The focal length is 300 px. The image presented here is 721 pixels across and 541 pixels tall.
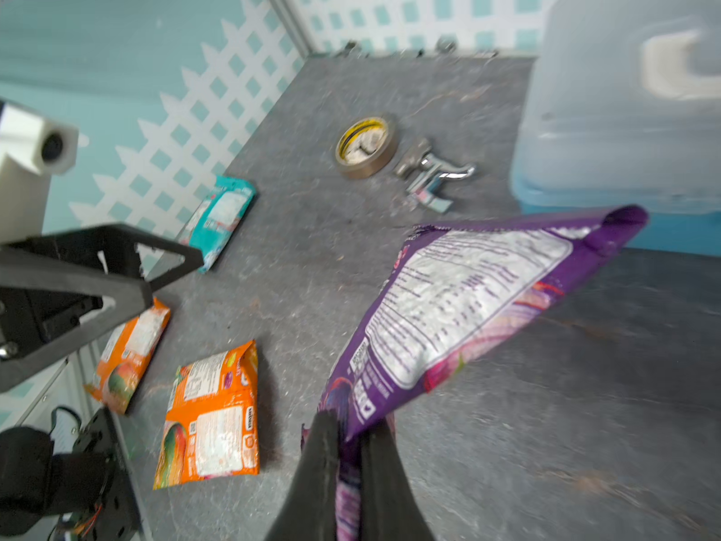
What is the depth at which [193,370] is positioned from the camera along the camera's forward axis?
0.39m

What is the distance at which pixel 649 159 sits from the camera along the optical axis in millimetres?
188

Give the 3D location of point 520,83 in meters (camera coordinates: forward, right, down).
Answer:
(0.381, 0.198, -0.218)

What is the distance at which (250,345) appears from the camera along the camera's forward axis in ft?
1.22

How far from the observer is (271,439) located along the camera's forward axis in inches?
13.08

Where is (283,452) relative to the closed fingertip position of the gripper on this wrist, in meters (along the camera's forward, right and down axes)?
(0.224, -0.079, 0.131)

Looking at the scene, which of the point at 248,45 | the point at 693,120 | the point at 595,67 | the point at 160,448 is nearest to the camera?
the point at 693,120

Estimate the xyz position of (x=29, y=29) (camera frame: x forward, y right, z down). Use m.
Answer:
(0.402, -0.474, -0.321)

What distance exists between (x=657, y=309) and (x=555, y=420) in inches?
4.37

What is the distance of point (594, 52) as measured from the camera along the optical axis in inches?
8.05

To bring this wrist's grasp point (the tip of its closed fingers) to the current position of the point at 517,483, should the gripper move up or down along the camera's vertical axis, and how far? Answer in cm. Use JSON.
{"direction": "down", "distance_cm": 10.0}

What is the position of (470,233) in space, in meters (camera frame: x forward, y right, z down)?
(0.110, 0.039, -0.013)

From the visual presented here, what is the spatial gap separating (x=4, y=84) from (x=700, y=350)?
32.43 inches

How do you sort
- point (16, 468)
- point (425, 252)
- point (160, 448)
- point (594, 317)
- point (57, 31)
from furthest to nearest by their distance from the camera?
point (57, 31) > point (160, 448) > point (16, 468) > point (594, 317) > point (425, 252)

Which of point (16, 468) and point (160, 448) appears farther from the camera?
point (160, 448)

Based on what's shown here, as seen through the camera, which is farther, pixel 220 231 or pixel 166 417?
pixel 220 231

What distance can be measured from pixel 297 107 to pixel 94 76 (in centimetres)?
33.3

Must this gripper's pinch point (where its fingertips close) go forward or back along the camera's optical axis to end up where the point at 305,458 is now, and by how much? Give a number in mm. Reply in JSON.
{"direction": "back", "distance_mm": 19}

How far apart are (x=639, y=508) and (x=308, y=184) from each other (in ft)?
1.53

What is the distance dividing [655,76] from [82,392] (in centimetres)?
79.8

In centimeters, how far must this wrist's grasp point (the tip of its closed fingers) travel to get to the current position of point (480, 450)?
20.3

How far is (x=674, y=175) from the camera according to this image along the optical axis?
18.9cm

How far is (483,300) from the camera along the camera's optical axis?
0.09 metres

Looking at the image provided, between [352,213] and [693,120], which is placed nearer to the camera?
[693,120]

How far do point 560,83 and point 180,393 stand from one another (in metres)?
0.48

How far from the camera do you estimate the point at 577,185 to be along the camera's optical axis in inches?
8.67

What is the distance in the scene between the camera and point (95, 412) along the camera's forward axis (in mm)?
476
